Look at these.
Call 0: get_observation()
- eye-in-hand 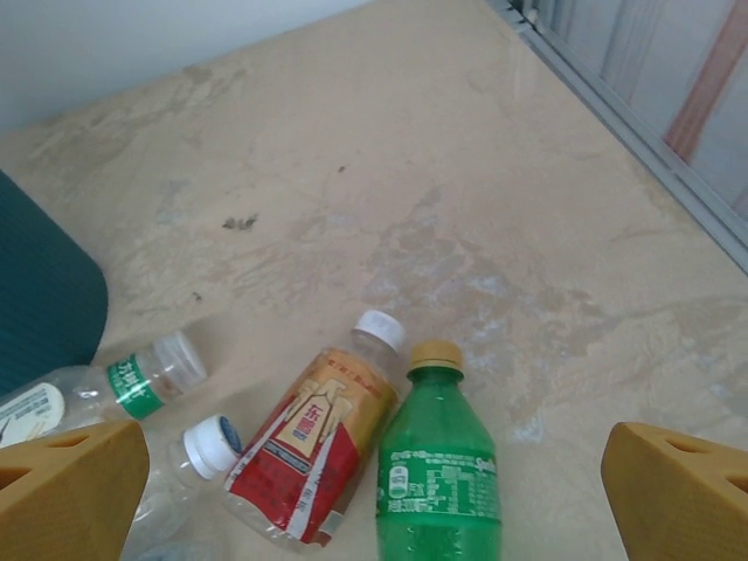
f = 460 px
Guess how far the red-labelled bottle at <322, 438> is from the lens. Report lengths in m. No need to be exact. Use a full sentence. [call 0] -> The red-labelled bottle at <322, 438> is at a depth of 0.23 m.
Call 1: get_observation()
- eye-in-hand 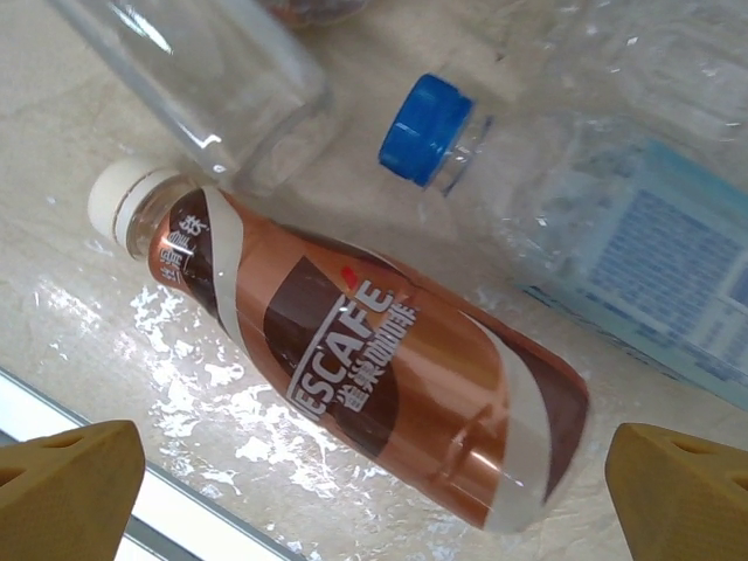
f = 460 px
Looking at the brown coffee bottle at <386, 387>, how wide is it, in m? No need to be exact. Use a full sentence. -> Side to side, the width of the brown coffee bottle at <386, 387> is about 0.05 m.
